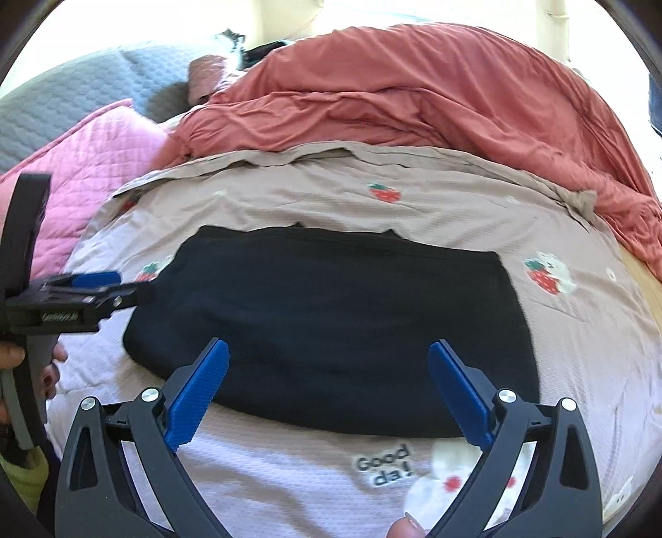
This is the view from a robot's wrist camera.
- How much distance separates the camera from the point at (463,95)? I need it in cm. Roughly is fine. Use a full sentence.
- The point at (463,95) has a depth from the camera of 45 cm.
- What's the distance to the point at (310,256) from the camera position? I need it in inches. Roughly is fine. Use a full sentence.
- Seen from the camera, the point at (310,256) lies at a depth of 11 in.
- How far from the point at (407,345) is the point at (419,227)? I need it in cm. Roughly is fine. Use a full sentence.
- The actual distance between the point at (419,227) and the point at (407,345) is close to 20 cm.
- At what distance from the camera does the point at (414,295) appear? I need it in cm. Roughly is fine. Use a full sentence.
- The z-distance from the camera to the point at (414,295) is 25 cm.
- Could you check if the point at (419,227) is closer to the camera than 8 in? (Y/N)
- N
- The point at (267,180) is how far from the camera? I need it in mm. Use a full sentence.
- The estimated depth of the point at (267,180) from the camera is 471 mm.
